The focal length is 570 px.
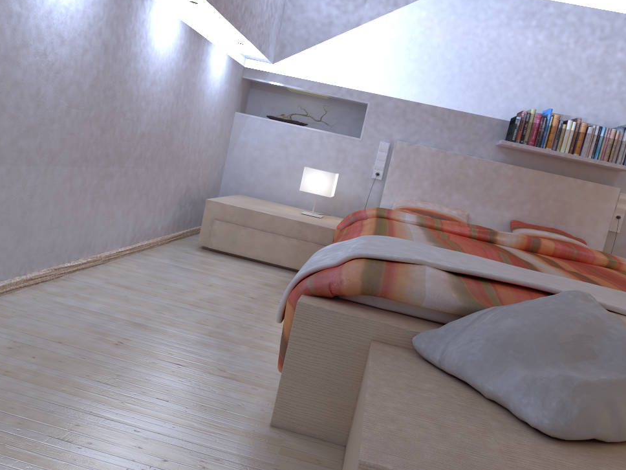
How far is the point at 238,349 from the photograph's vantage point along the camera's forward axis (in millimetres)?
2094

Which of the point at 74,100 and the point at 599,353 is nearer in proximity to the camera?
the point at 599,353

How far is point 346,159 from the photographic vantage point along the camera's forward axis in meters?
4.48

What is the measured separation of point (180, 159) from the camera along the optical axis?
361cm

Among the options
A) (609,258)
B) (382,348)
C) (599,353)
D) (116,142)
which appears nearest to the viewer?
(599,353)

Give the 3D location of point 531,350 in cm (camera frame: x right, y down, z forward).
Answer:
(49, 26, 129)

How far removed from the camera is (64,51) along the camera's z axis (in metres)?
2.16

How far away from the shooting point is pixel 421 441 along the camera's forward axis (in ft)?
3.24

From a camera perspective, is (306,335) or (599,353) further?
(306,335)

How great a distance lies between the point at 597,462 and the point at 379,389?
1.37 feet

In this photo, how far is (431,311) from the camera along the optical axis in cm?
161

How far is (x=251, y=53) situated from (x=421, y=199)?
1.66 m

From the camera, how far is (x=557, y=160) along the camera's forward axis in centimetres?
428

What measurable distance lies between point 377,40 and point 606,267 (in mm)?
2304

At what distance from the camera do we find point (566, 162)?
427 centimetres

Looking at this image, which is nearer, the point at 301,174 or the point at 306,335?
the point at 306,335

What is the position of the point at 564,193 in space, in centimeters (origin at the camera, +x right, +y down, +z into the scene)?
(183, -30, 420)

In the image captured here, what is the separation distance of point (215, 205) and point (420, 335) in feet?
7.98

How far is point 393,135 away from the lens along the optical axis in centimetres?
441

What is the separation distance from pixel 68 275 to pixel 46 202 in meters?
0.40

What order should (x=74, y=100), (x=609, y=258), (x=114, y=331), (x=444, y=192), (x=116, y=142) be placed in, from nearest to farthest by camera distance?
(x=114, y=331), (x=74, y=100), (x=116, y=142), (x=609, y=258), (x=444, y=192)

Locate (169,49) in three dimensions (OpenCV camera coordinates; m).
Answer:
(-0.77, -1.00, 3.07)

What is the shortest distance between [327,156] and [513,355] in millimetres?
3344
